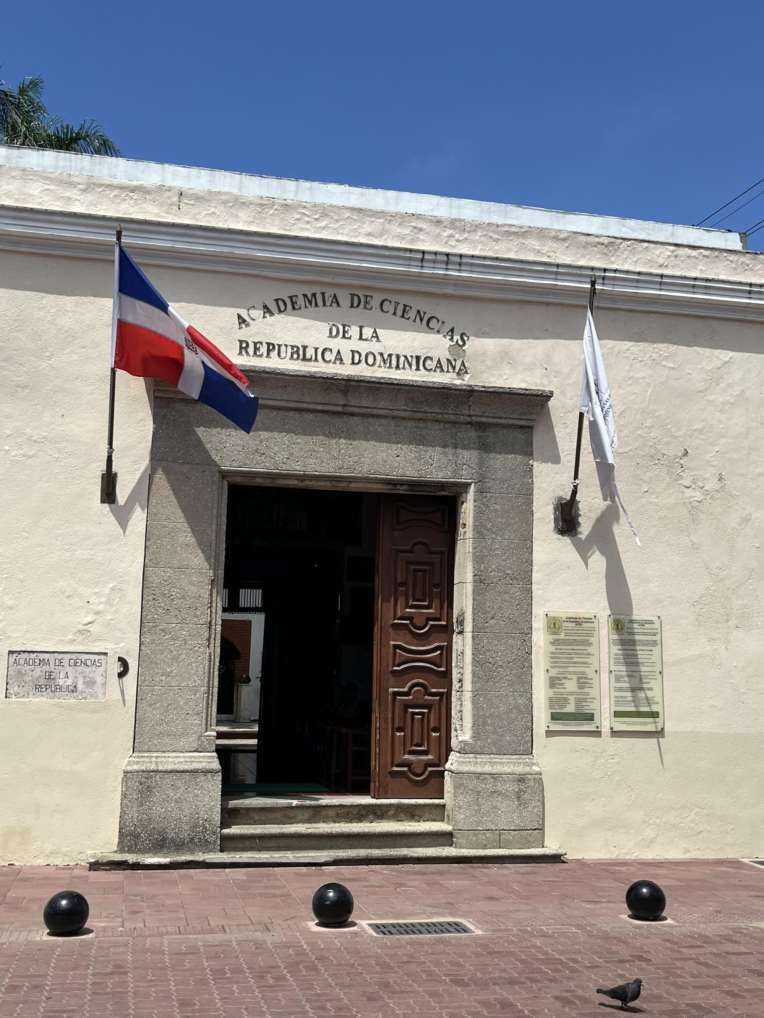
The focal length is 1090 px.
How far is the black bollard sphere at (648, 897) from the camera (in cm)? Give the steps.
Edge pixels: (625, 900), (666, 900)
Real size ≈ 25.1 cm
Size in the image = 666 − 625 = 41 px
Distance = focal length × real size ÷ size in the image = 1090 × 25.1 ÷ 41 = 667.3 cm
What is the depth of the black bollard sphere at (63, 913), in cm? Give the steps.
Edge pixels: (43, 913), (89, 913)
Real size ≈ 24.9 cm
Size in the image = 89 − 43 = 46 px
Distance = focal length × real size ÷ size in the image = 1090 × 24.9 ÷ 46 = 590.0 cm
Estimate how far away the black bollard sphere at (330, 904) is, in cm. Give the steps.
Edge pixels: (332, 882), (332, 927)
Real size ≈ 25.5 cm
Size in the image = 927 − 882 = 45 px
Distance = focal length × real size ÷ size in the image = 1090 × 25.5 ÷ 45 = 617.7 cm
